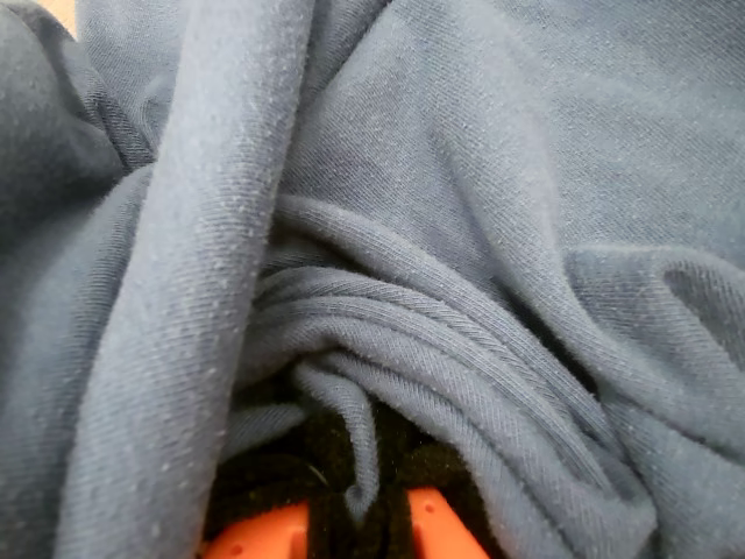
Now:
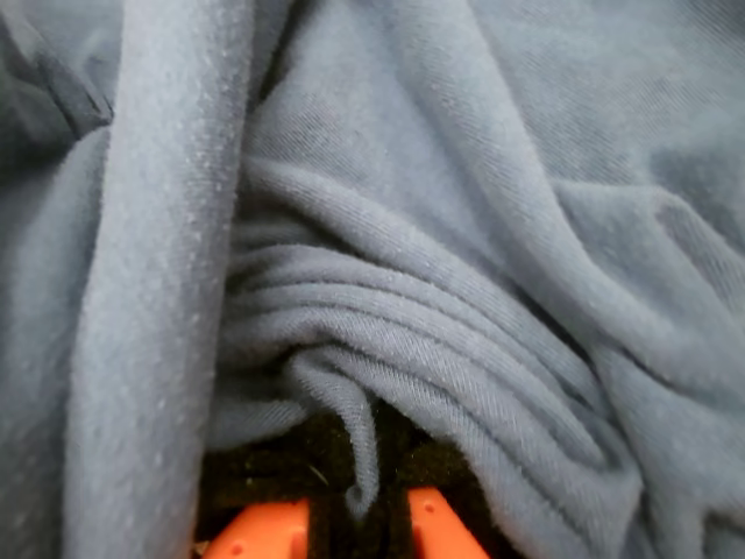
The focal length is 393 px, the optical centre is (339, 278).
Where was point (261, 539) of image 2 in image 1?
moved
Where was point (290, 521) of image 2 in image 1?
moved
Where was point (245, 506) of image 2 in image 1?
on the gripper
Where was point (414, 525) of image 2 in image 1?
on the gripper
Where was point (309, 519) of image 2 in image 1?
on the gripper
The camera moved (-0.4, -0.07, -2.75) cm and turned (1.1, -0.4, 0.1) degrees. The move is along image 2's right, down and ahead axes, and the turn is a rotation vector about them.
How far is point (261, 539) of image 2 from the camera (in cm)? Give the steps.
Same point in image 1: it moved, so can't triangulate
Estimated depth ≈ 6.9 cm
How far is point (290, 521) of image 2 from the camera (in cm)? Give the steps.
Same point in image 1: it moved, so can't triangulate
Estimated depth ≈ 7.3 cm
